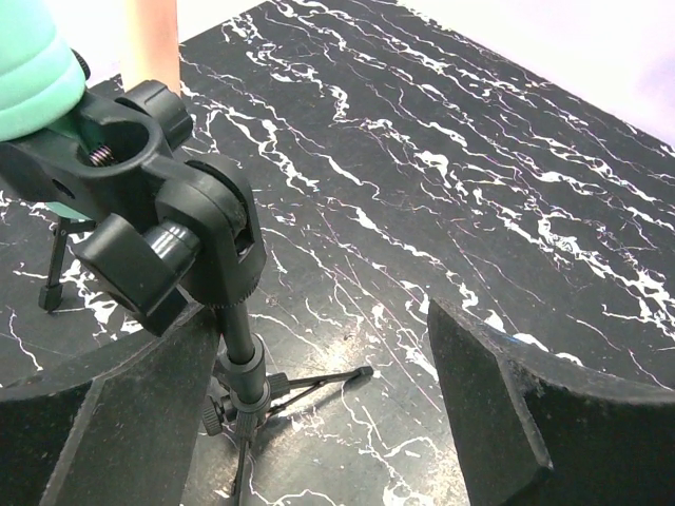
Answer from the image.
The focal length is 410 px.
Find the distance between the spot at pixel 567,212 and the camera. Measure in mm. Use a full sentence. The spot at pixel 567,212 is at a depth of 458 mm.
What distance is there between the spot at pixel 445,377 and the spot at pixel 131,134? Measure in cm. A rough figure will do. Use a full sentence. The actual distance between the spot at pixel 445,377 and the spot at pixel 131,134 is close to 11 cm.
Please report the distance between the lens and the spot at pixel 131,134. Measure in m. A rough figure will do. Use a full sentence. The camera is separated from the spot at pixel 131,134 by 0.09 m.
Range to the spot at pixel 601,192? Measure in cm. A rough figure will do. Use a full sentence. The estimated depth of the spot at pixel 601,192 from the camera is 48 cm.
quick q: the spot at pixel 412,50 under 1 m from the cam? Yes
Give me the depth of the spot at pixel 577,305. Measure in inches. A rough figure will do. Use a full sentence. Looking through the camera, the spot at pixel 577,305 is about 16 in away.
